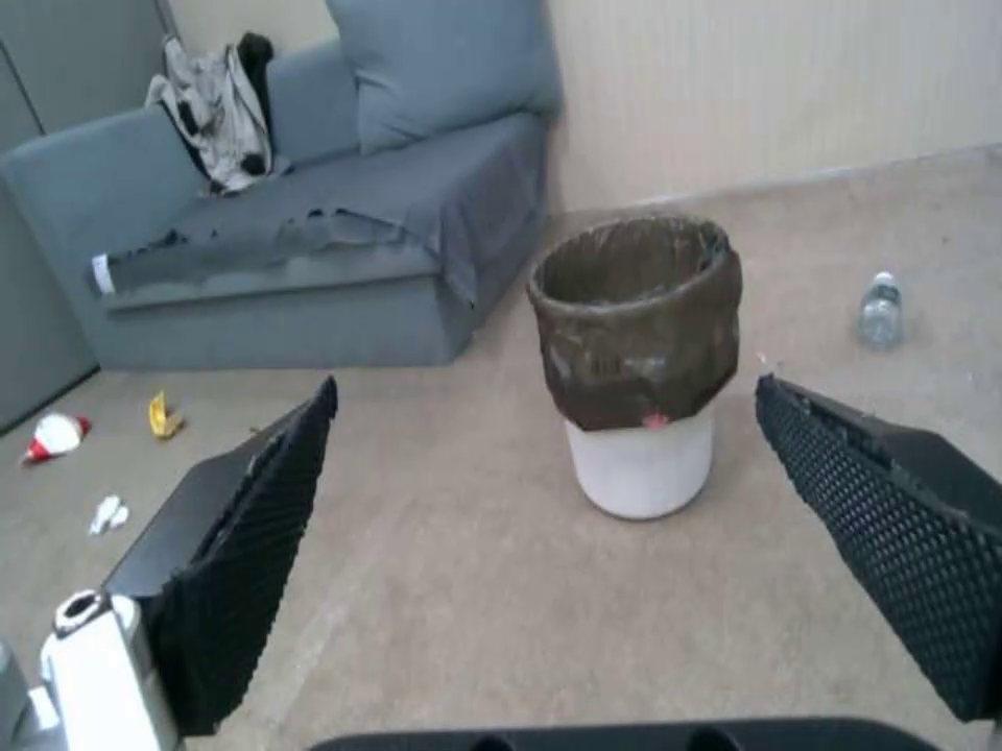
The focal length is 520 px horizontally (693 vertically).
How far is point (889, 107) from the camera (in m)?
1.385
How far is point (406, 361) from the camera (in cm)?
123.4
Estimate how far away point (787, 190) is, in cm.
147.7
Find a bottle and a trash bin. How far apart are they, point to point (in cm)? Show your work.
Bottle: at (882, 332), depth ≈ 84.3 cm
Trash bin: at (645, 330), depth ≈ 56.5 cm
Offset across the image ≈ 47.1 cm
Depth offset = 84.3 - 56.5 = 27.8 cm
Distance = sqrt(offset across the image^2 + depth offset^2) = sqrt(47.1^2 + 27.8^2) = 54.7 cm
